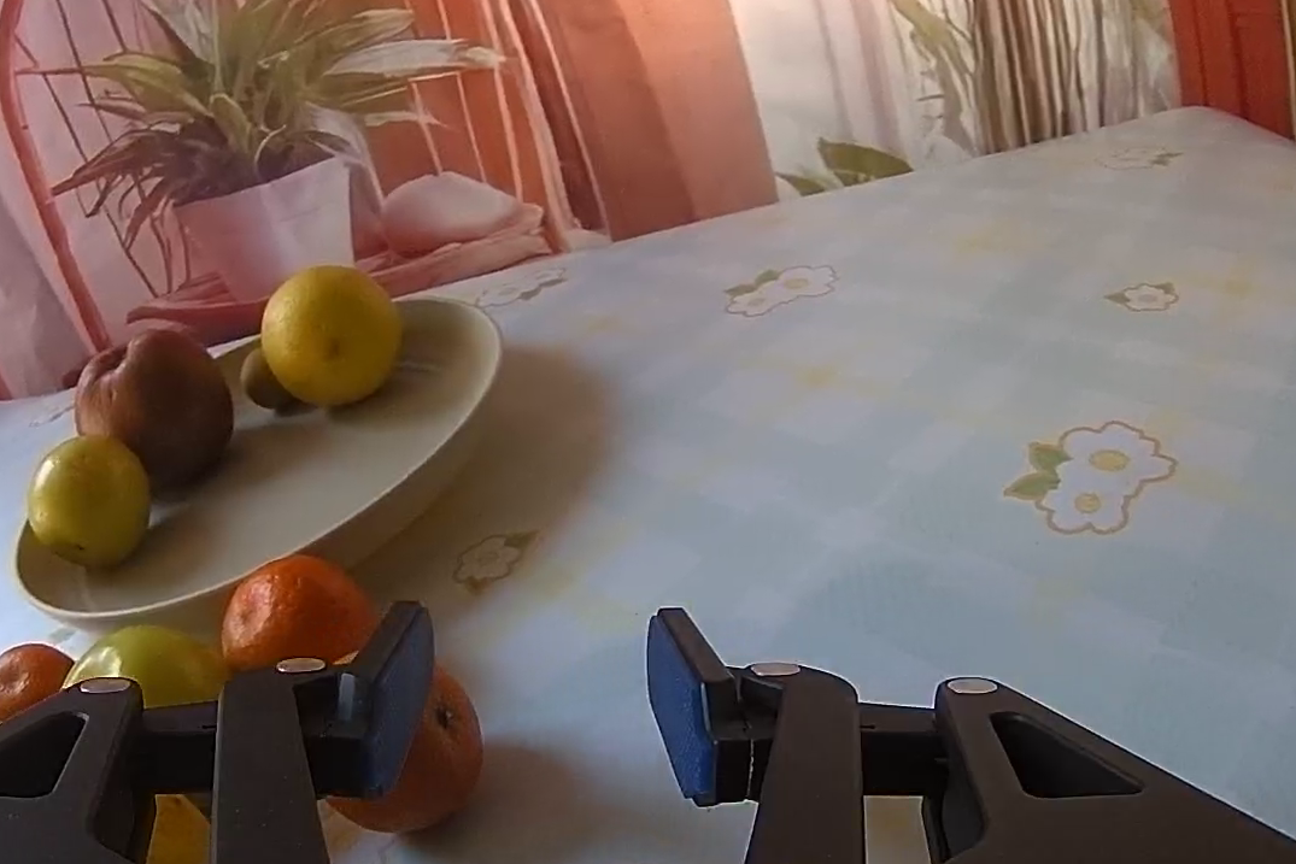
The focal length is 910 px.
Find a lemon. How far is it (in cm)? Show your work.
Pixel: (329, 329)
Endpoints: (330, 265), (330, 406)
Apparent size = 406 − 265 = 141 px
True size ≈ 5.4 cm
Depth = focal length × true size ÷ apparent size = 910 × 5.4 ÷ 141 = 34.9 cm
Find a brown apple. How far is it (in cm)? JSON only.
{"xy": [156, 394], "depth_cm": 31.7}
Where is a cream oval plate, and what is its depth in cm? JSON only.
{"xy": [316, 481], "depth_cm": 30.8}
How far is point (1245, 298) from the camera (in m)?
0.23
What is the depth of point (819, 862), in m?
0.06
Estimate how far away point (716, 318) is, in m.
0.33
